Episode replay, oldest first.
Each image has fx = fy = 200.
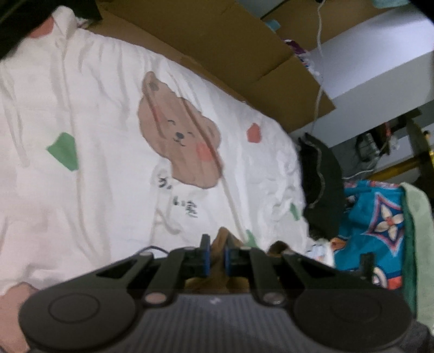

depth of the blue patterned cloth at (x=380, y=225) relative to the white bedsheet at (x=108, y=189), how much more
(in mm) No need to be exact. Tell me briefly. About 297 mm.
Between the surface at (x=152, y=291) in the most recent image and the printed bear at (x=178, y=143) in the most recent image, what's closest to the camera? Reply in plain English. Should be the surface at (x=152, y=291) in the most recent image.
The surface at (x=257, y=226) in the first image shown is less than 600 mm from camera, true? Yes
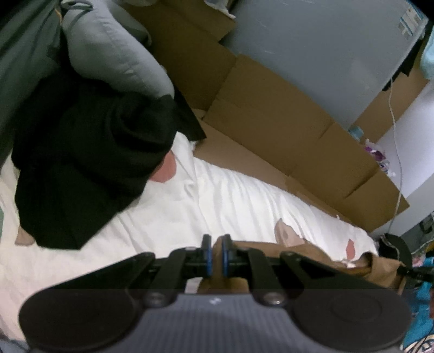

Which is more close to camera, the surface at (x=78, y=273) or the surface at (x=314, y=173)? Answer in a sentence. The surface at (x=78, y=273) is closer to the camera.
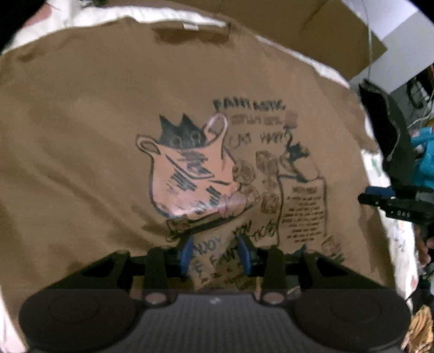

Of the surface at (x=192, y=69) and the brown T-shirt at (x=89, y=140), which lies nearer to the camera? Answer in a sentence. Pretty sure it's the brown T-shirt at (x=89, y=140).
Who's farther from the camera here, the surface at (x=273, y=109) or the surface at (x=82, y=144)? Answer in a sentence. The surface at (x=273, y=109) is farther.
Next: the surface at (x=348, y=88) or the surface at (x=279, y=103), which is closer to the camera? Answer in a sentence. The nearer one is the surface at (x=279, y=103).
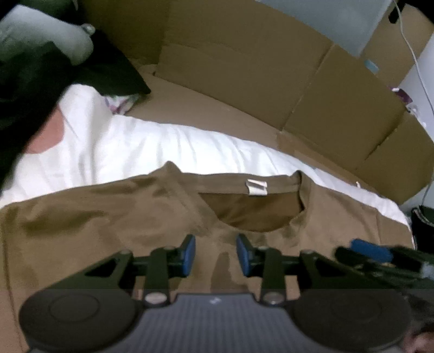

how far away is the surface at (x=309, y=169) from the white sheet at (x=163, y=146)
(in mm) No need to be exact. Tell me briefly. Roughly 237 mm in a straight line.
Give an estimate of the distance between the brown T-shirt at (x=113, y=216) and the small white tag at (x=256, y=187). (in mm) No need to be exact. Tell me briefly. Somewhere around 159 mm.
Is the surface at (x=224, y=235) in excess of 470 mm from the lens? No
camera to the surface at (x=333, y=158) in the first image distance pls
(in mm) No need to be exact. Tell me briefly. Close to 633 mm.
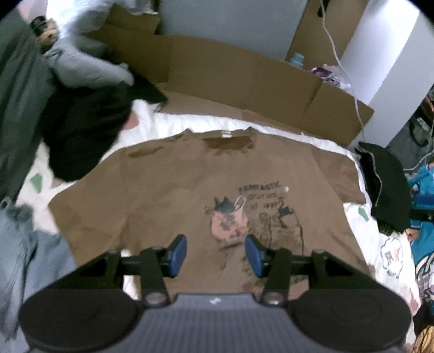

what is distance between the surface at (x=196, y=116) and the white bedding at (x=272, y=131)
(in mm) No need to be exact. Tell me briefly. roughly 236 mm
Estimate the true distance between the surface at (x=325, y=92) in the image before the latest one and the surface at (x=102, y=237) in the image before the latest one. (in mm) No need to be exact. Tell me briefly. Roughly 418 mm.
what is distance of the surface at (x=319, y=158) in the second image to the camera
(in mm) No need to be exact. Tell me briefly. Roughly 513 mm from the viewpoint.
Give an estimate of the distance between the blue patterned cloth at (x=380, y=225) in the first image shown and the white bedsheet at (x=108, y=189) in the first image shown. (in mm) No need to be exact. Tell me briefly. Roughly 780 mm.
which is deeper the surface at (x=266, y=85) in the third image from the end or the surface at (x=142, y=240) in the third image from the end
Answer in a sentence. The surface at (x=266, y=85) in the third image from the end is further.
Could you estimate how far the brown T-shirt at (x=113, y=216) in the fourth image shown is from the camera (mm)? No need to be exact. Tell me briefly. 165 mm from the camera.
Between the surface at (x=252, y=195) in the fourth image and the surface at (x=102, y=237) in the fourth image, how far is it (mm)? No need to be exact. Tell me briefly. 165 mm or so.
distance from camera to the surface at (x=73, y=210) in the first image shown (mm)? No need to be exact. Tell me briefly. Estimated at 191 mm.
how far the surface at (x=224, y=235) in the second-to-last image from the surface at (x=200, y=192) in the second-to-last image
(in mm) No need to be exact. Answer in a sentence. It's about 52 mm.
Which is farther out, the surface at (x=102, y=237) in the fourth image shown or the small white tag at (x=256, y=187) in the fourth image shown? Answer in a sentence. The small white tag at (x=256, y=187) in the fourth image shown is further.
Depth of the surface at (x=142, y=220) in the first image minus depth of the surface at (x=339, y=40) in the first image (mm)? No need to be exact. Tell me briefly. Close to -282 mm.
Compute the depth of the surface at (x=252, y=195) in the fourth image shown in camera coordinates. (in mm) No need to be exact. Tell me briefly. 229 mm from the camera.
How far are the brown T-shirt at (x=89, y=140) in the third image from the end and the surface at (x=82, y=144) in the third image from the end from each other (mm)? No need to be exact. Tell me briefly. About 7 mm.
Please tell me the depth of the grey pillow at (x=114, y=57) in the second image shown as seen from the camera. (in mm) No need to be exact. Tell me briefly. 202 mm from the camera.
